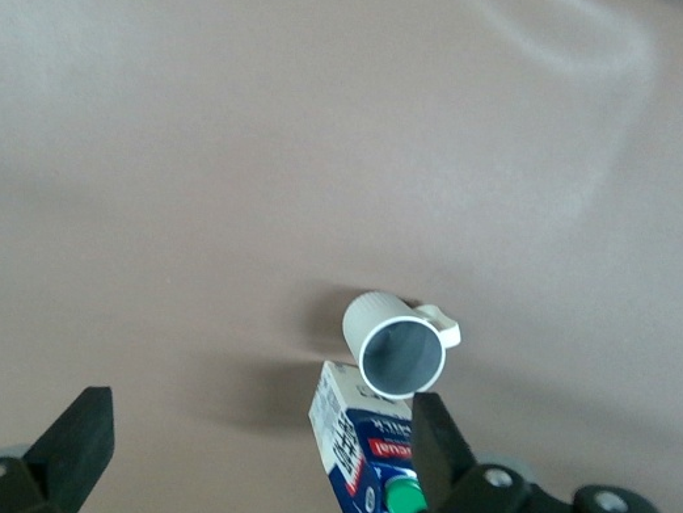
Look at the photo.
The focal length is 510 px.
Operator: Quick one: in the hand's frame, is the milk @ (376,459) up or down from the tool line, and how far? In m, please. Round it. Number only. Positive means up.
Robot: -0.14
Operator: How far in front of the end effector tip, along its axis, is the cup @ (399,347)? In m, please. Round it. Number only.
Robot: 0.36
Operator: Determine the axial distance between the fingertips and the milk @ (376,459). In m, please. Round it. Number only.
Robot: 0.23
Operator: Estimate how far the cup @ (399,347) sits to the left or right of the gripper tips. In m, please. Round it. Number only. Use signs: + is right.
Robot: 0.12
Operator: Is the milk @ (376,459) left or right of the robot hand?
Robot: right
